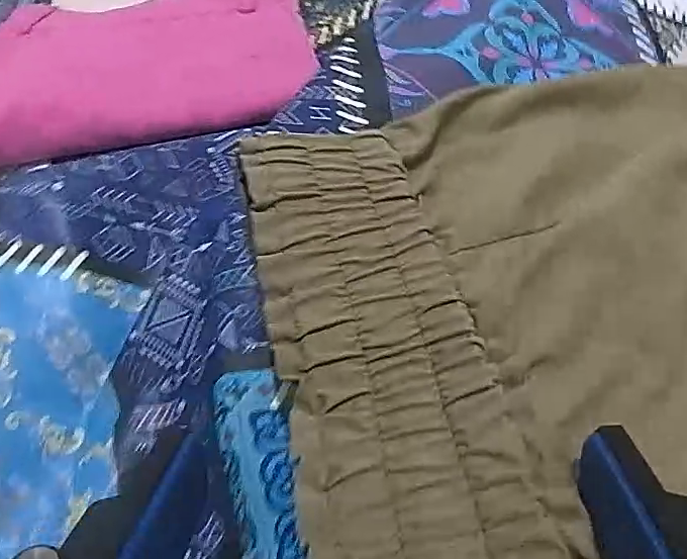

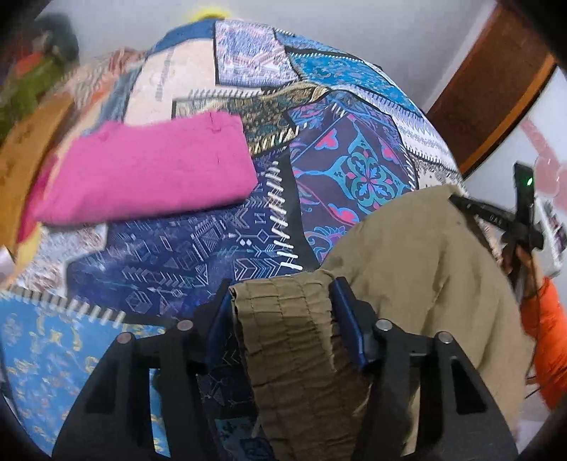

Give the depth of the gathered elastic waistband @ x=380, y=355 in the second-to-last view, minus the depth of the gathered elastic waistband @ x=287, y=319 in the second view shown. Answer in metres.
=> 0.059
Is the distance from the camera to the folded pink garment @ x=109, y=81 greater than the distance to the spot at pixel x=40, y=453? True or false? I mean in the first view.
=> true
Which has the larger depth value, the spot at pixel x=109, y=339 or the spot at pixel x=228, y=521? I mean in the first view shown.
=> spot at pixel x=109, y=339
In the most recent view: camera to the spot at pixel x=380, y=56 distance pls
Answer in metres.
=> 1.175
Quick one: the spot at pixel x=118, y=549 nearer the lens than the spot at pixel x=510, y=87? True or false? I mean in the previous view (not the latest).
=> true
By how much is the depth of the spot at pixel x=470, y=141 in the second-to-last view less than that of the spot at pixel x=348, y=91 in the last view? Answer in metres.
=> 0.033
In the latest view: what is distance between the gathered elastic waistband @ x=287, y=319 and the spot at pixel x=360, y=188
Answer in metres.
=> 0.161
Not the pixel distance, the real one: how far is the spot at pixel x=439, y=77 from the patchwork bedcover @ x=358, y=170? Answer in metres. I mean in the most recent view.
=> 2.344
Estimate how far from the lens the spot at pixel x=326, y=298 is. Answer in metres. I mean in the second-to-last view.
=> 0.164
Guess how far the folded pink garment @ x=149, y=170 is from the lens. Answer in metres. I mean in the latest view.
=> 0.176
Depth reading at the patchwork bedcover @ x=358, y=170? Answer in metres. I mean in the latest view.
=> 0.215
